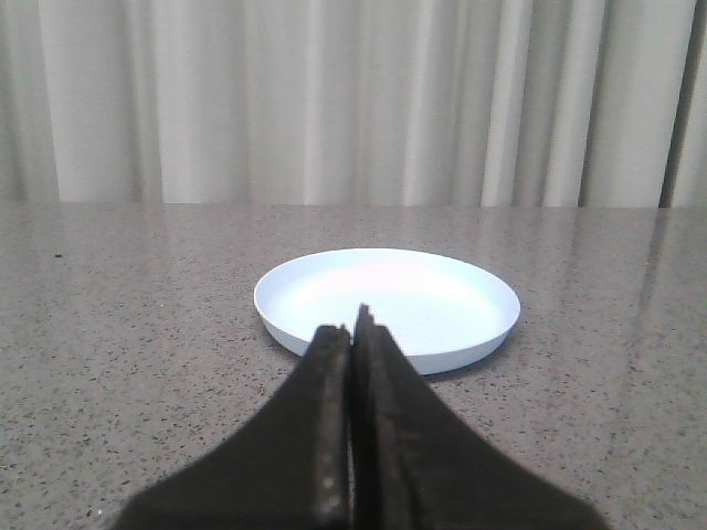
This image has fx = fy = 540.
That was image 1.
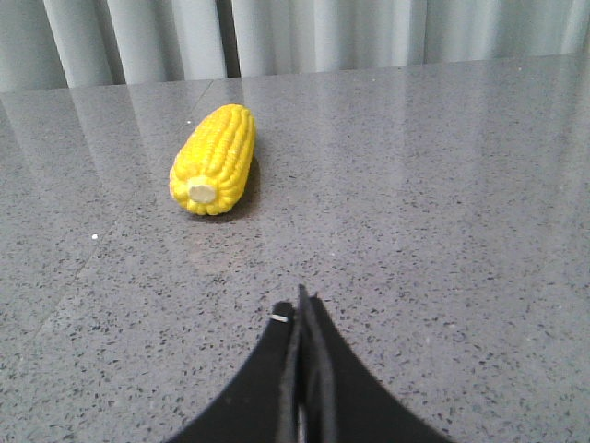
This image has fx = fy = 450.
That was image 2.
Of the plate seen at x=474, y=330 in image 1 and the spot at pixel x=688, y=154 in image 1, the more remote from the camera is the spot at pixel x=688, y=154 in image 1.
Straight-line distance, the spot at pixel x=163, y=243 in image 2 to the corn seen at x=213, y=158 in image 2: 2.5 inches.
